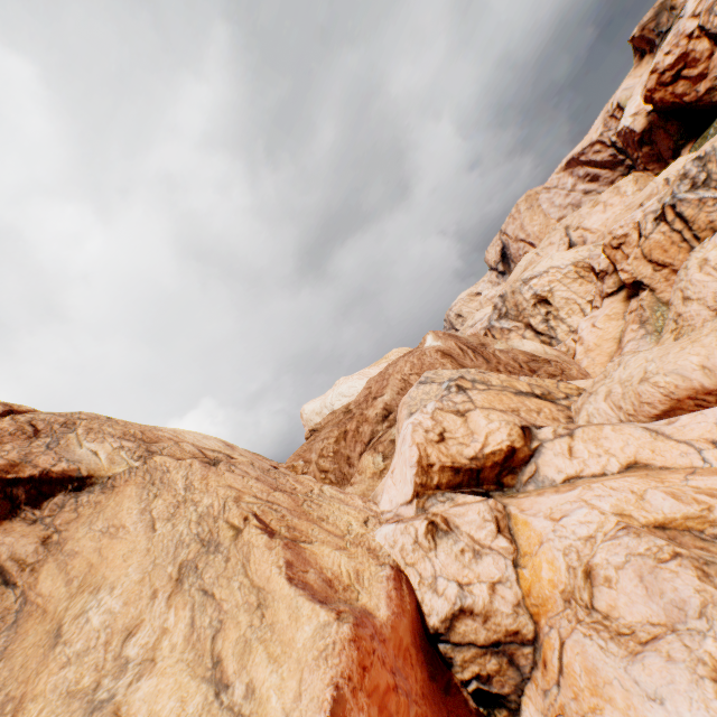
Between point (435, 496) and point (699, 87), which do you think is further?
point (699, 87)

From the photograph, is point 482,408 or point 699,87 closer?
point 482,408

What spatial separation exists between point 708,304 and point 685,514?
8.31 meters

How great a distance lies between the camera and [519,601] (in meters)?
9.31

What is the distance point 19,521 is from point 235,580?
7989mm

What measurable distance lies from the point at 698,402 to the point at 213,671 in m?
14.3

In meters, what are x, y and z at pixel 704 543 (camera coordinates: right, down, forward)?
(7.29, 3.91, 7.56)

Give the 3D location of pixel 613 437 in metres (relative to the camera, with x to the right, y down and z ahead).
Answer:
(8.32, 2.58, 11.70)

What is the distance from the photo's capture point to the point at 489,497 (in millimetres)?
12438

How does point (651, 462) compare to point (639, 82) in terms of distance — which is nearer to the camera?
point (651, 462)

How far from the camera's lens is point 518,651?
30.2ft

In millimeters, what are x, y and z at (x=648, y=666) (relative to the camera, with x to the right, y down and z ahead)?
(5046, 5358, 6246)

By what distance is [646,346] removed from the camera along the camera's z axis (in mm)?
26500

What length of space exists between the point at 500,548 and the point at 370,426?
11.3 m

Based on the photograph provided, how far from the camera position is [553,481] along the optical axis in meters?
12.1

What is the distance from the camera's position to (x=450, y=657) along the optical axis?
10016mm

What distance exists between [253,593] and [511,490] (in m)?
9.23

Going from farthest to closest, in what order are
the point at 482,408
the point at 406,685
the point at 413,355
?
1. the point at 413,355
2. the point at 482,408
3. the point at 406,685

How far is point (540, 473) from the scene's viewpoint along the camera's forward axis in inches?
487

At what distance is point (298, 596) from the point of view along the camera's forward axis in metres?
7.38

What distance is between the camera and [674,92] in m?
52.9

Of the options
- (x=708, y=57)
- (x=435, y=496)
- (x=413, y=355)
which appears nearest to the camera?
(x=435, y=496)

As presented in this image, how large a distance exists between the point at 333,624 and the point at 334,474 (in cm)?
1359
